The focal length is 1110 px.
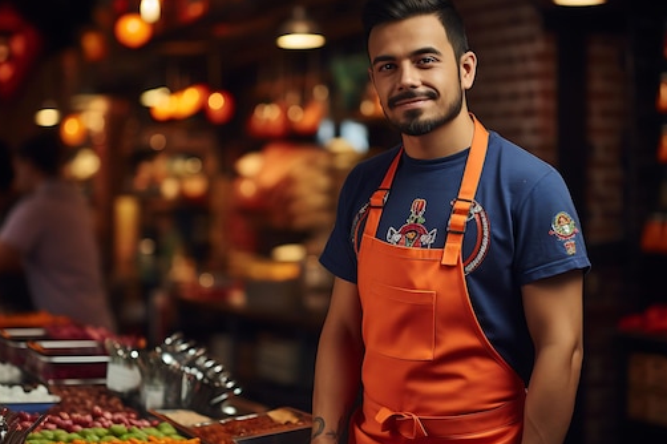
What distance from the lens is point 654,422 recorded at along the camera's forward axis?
248 inches

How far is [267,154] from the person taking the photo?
1022 cm

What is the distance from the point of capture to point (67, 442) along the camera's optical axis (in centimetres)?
327

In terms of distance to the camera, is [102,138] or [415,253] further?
[102,138]

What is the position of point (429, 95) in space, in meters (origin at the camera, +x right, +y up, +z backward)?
(0.25, 0.33, -2.88)

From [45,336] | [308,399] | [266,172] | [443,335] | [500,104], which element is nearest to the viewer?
[443,335]

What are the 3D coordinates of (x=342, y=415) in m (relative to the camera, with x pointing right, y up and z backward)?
(0.03, -0.56, -3.22)

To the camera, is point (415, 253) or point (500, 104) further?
point (500, 104)

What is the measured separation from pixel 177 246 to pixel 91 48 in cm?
252

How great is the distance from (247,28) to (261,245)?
2330 millimetres

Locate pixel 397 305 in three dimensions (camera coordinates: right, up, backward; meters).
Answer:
(0.17, -0.22, -2.95)

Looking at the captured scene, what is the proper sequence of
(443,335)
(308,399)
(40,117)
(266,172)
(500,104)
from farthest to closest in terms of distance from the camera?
(40,117)
(266,172)
(308,399)
(500,104)
(443,335)

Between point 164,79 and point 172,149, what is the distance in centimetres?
137

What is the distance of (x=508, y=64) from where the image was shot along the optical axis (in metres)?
6.55

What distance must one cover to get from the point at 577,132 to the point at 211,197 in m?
6.42

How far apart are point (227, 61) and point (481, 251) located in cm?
848

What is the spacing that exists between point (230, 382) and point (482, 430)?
122 centimetres

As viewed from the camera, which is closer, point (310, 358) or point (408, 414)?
point (408, 414)

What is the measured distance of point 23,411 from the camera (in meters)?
3.62

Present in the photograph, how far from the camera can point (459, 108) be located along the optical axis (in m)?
2.96

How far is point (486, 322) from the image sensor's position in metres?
2.88

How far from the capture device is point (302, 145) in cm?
1043

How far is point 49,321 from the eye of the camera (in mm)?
5507
